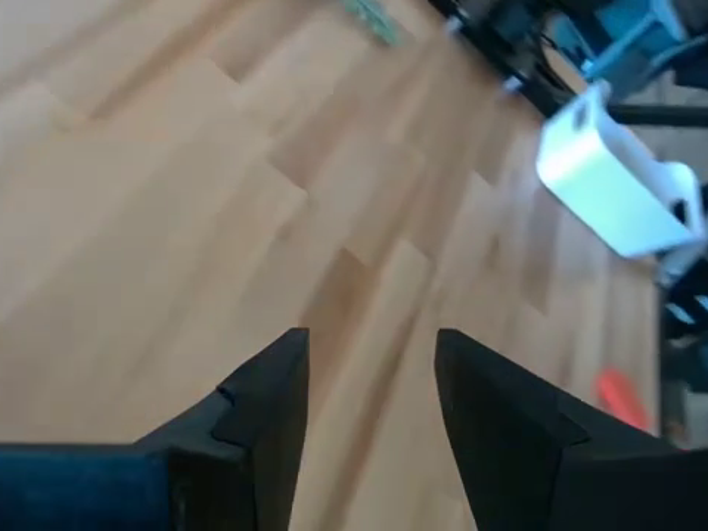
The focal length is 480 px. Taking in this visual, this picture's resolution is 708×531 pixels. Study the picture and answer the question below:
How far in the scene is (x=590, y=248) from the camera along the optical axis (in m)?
0.591

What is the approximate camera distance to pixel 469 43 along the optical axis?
2.039ft

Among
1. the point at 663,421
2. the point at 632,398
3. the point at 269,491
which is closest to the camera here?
the point at 269,491

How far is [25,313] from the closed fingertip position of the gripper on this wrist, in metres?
0.219

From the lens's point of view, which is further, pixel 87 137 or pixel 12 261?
pixel 87 137

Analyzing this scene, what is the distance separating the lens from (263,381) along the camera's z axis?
77mm

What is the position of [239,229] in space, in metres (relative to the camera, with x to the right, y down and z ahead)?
(-0.079, -0.025, 0.329)

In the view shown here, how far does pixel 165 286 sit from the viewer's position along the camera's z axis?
0.286m

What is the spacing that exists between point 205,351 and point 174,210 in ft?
0.312

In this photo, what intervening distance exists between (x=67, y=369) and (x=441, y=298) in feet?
0.934

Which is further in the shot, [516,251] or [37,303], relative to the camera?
[516,251]

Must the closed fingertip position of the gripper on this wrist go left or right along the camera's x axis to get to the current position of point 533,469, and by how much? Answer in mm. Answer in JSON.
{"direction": "right", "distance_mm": 19}

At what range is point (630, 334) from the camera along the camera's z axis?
0.564 metres

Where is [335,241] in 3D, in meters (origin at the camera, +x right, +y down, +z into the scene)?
(-0.015, -0.019, 0.373)

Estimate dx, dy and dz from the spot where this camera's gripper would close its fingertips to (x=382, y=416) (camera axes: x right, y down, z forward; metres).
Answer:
(0.014, 0.086, 0.226)

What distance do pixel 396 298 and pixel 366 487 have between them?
0.467 ft

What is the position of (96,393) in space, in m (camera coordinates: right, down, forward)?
(-0.135, 0.067, 0.244)

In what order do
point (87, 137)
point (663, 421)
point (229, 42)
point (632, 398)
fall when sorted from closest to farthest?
point (87, 137) < point (229, 42) < point (632, 398) < point (663, 421)

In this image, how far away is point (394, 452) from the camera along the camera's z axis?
33.0cm

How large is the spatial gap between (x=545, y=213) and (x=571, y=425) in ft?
1.766

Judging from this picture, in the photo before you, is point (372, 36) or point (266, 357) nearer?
point (266, 357)

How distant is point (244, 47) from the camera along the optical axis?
396mm

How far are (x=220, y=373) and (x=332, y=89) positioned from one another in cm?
28.1

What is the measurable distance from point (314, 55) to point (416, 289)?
0.237m

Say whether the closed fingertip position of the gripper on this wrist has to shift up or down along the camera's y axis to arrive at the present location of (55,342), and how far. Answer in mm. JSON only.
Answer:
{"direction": "down", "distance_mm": 20}

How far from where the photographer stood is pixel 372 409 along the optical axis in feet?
1.094

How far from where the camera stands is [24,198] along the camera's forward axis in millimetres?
259
